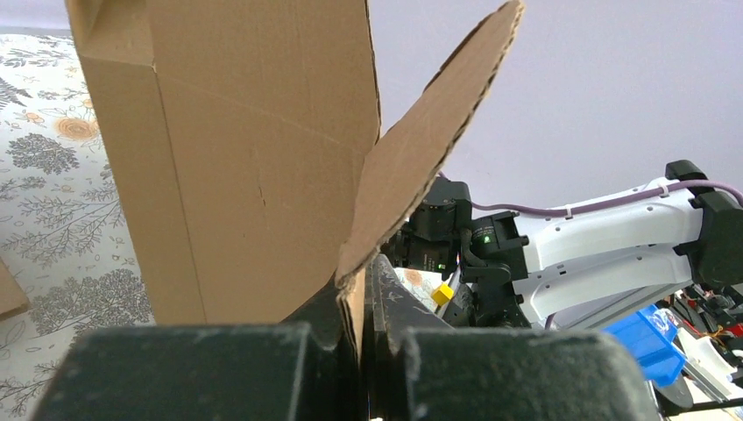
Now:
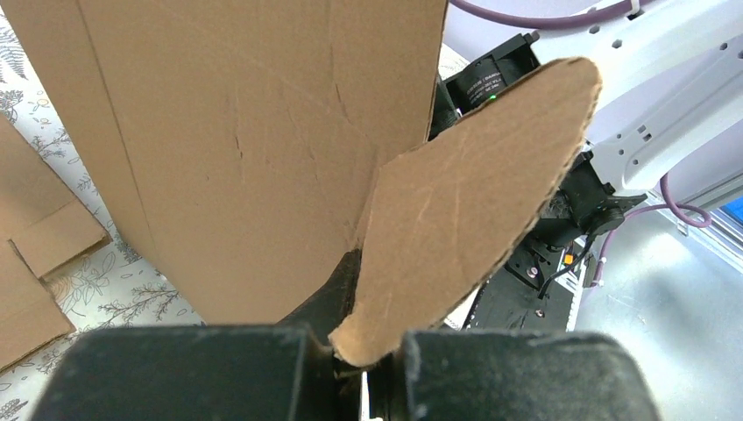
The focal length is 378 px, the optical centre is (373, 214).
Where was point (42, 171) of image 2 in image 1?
out of view
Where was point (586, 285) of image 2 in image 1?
hidden
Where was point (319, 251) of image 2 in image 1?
hidden
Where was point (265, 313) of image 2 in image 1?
hidden
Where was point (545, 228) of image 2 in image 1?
hidden
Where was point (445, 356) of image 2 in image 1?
on the gripper
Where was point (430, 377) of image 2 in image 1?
on the gripper
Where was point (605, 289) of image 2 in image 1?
hidden
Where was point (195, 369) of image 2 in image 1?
on the gripper
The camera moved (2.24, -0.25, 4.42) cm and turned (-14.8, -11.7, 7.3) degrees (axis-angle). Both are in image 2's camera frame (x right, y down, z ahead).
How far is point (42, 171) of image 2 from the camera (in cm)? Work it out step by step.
In image 1: out of view, so can't triangulate
Depth ≈ 34.7 cm
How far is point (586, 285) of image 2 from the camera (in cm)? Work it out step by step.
In image 1: hidden, so can't triangulate
Depth ≈ 53.0 cm
